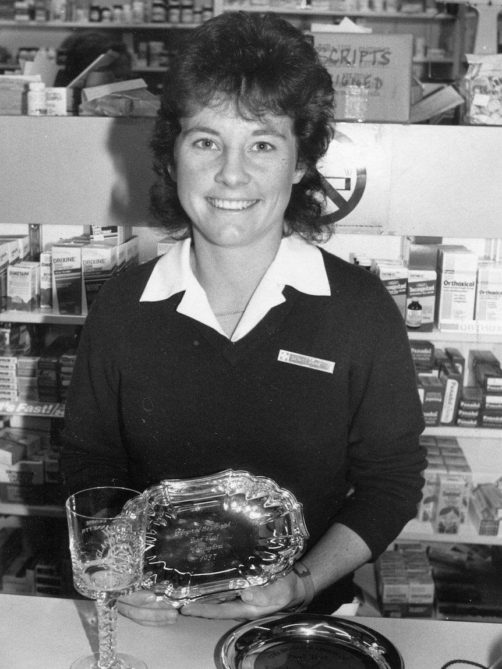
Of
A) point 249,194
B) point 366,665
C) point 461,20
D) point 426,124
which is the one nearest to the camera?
point 366,665

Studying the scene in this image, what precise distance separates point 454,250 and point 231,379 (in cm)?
136

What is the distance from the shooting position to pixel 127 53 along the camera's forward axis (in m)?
5.37

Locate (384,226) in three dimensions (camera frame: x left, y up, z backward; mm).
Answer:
(-437, 352, -2420)

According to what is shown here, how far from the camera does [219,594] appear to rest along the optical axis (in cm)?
110

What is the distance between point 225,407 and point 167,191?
54cm

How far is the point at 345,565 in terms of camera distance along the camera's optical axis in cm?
134

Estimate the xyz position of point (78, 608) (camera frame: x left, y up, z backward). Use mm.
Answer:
(241, -383, -1035)

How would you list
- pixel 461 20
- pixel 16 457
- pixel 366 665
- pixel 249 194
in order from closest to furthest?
1. pixel 366 665
2. pixel 249 194
3. pixel 16 457
4. pixel 461 20

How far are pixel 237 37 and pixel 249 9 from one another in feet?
11.5

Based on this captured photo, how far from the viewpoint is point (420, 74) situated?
18.4 feet

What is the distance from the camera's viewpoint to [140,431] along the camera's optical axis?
4.82 feet

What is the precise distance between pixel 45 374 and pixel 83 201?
63 cm

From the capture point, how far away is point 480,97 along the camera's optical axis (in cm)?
235

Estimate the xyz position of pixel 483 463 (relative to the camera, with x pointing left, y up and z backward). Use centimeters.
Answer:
(-85, -47, -270)

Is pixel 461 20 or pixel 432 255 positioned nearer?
pixel 432 255

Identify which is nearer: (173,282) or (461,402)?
(173,282)

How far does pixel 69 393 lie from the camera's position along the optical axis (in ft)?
4.97

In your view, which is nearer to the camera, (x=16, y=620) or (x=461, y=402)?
(x=16, y=620)

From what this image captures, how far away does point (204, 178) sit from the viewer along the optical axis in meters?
1.33

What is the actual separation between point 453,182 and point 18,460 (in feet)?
6.14

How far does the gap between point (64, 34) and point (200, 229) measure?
4956 millimetres

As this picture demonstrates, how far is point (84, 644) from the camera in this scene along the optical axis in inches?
37.8
